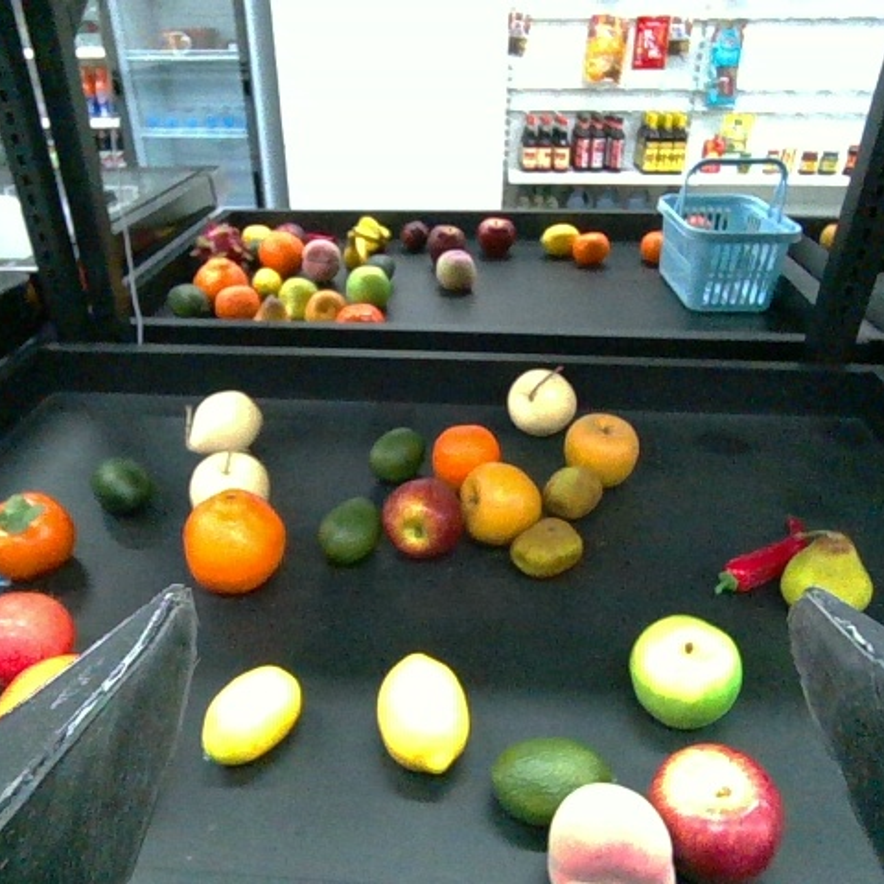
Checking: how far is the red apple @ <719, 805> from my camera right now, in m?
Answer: About 0.456 meters.
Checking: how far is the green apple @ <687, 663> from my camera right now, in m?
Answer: About 0.560 meters.
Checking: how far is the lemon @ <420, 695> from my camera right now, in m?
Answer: About 0.542 meters.
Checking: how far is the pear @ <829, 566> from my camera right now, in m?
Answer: About 0.648 meters.
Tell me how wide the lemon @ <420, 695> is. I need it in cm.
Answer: Roughly 6.6 centimeters.
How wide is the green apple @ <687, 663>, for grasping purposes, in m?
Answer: Something like 0.082 meters.
